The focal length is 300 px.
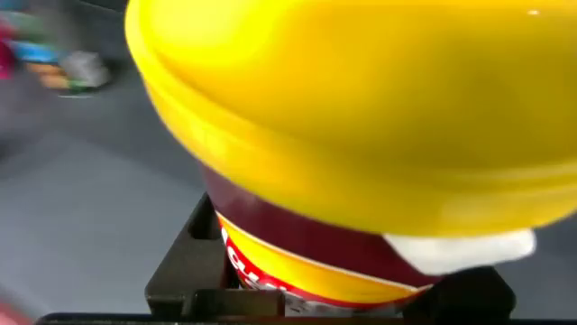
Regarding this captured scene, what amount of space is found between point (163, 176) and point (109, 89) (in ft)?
0.508

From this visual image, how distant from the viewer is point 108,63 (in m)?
0.374

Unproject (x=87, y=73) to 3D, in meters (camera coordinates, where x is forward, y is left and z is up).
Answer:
(0.312, 0.213, 0.095)

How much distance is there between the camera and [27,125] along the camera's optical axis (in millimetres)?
309

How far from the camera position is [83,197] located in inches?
10.09

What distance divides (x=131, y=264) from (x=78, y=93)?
219mm

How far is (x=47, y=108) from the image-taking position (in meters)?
0.325

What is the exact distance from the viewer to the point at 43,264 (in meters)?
0.220

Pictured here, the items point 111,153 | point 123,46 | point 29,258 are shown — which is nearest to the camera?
point 29,258

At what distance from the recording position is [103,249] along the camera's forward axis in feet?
0.747

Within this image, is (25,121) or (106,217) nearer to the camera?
(106,217)

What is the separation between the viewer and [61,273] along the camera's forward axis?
0.709 ft

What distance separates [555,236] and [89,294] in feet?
1.191

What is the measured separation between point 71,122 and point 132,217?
150 mm

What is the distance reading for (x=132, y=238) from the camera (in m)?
0.233

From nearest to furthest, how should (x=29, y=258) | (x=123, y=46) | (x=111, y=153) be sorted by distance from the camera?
(x=29, y=258) → (x=111, y=153) → (x=123, y=46)

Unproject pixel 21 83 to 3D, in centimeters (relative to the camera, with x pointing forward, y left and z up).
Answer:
(35.5, 32.1, 9.7)

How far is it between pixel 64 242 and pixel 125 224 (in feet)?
0.149

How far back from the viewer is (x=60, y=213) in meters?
0.246

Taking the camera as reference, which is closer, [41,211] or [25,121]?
[41,211]

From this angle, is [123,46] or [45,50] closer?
[45,50]

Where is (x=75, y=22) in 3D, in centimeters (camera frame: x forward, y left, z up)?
(28.8, 20.9, 13.9)
